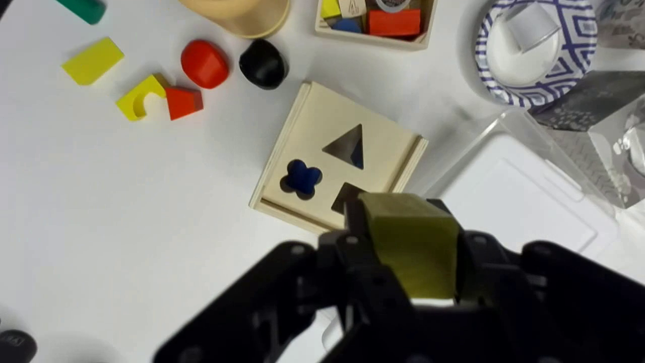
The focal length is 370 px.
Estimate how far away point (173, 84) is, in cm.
47.7
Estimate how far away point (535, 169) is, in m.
0.403
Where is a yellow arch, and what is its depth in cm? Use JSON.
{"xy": [141, 96], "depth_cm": 46.1}
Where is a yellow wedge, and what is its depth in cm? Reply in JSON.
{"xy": [93, 60], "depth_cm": 45.5}
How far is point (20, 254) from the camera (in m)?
0.537
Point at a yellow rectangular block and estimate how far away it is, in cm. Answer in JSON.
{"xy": [417, 252], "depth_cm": 13.3}
